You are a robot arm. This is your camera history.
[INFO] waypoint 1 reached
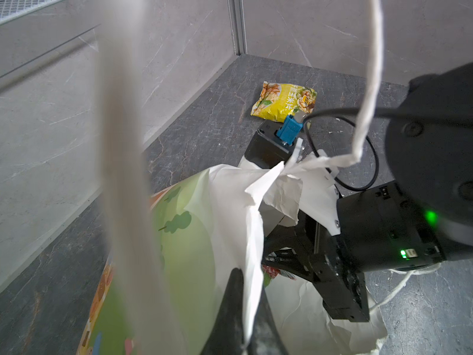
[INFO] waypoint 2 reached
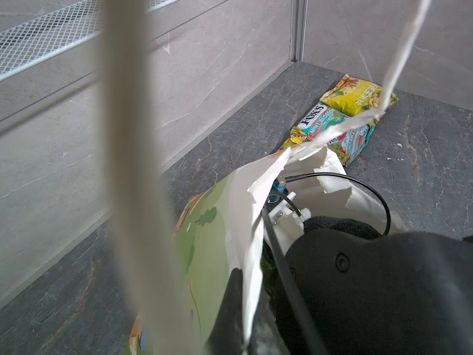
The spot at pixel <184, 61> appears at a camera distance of 0.429 metres.
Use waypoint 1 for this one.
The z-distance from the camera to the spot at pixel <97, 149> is 0.440 metres.
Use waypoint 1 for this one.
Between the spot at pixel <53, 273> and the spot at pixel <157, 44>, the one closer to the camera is the spot at pixel <53, 273>.
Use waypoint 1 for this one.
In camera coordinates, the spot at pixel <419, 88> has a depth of 0.082 metres.
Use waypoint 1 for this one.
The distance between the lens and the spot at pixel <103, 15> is 0.363 metres.
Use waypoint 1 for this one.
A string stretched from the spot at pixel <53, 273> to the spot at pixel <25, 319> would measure 0.060 metres.
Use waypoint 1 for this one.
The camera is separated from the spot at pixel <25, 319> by 0.334 metres.
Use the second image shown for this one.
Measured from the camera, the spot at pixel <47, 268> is 0.404 metres away.
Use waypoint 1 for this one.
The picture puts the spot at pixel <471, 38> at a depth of 0.409 metres.
